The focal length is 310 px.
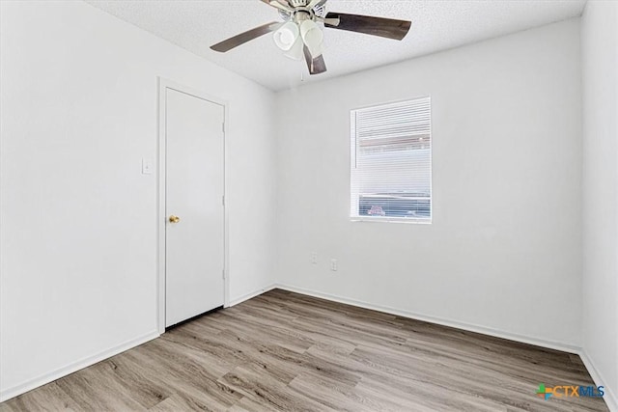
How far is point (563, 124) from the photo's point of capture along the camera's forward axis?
2383mm

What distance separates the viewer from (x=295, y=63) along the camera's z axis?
315 centimetres

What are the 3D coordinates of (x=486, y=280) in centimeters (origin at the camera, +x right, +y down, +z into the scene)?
(153, 64, 269)

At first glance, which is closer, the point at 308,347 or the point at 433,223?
the point at 308,347

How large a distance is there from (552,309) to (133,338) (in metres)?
3.31

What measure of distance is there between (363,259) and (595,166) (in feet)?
6.63

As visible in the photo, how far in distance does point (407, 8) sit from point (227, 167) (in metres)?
2.17

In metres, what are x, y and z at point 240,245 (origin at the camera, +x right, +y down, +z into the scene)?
(-0.77, 0.45, 3.54)

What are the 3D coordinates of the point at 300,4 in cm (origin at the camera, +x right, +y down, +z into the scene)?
(-4, -104, 160)

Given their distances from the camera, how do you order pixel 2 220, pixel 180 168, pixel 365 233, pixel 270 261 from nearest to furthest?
pixel 2 220, pixel 180 168, pixel 365 233, pixel 270 261

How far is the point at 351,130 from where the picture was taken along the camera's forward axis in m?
3.44

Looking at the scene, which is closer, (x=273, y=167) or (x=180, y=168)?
(x=180, y=168)

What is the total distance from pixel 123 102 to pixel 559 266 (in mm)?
3598

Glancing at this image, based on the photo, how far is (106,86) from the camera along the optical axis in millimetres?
2303

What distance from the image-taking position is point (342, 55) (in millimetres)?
2969

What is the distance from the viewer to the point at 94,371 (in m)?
2.12

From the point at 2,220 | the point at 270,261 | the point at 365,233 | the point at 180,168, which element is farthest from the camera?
the point at 270,261

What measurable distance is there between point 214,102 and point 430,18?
2.07 metres

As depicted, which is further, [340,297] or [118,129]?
[340,297]

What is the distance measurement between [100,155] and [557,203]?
3.45 meters

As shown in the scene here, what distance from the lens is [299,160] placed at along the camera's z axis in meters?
3.82

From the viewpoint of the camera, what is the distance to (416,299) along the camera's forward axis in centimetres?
304

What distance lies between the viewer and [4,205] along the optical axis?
1823 mm
